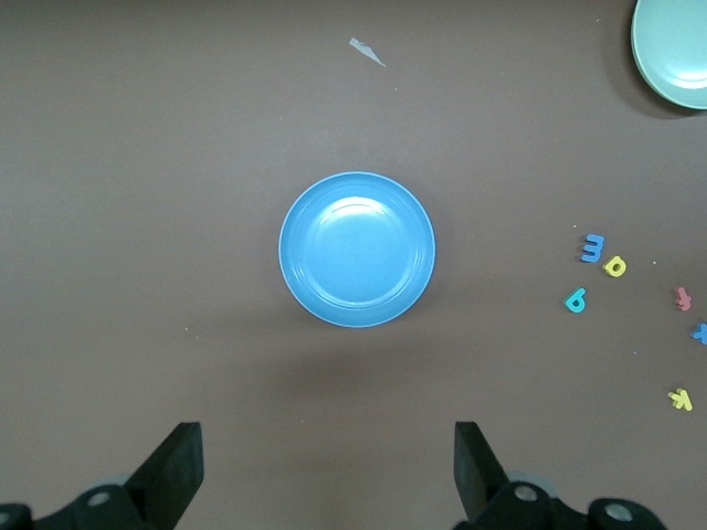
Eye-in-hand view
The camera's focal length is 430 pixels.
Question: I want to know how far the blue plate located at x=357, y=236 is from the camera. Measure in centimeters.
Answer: 55.7 cm or so.

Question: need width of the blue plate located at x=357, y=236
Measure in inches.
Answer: Looks like 7.7 in.

